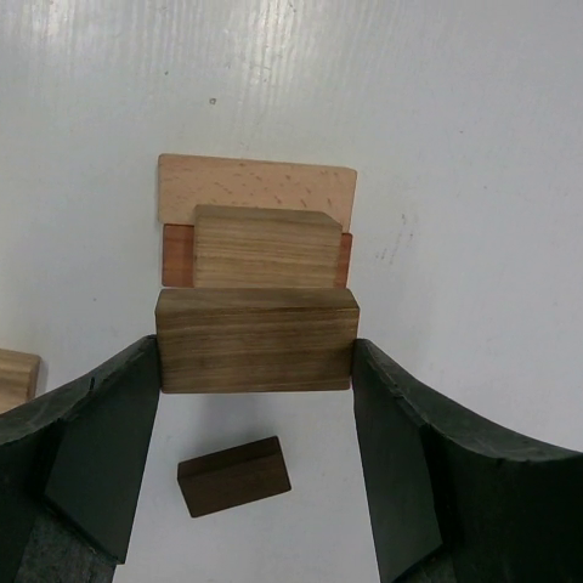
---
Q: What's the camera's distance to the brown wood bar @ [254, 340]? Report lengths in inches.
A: 5.5
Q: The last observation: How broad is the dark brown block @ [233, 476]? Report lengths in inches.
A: 1.3
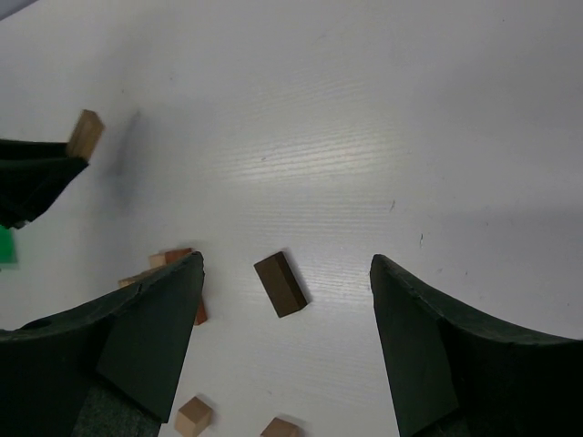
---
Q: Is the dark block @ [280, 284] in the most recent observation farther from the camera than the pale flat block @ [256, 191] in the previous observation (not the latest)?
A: yes
